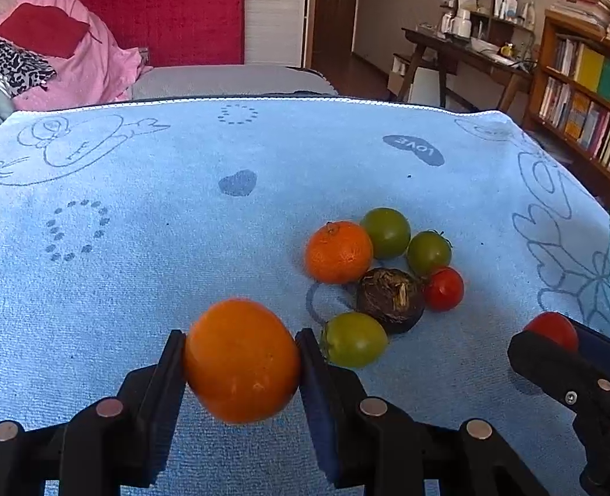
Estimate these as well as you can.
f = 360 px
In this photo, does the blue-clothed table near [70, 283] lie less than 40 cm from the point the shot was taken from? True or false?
true
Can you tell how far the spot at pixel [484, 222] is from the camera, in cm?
29.3
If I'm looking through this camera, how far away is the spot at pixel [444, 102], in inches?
105.1
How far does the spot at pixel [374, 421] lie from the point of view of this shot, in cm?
7.7
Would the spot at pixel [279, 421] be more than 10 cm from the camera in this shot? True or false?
true
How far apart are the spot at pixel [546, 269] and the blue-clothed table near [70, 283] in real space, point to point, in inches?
14.0
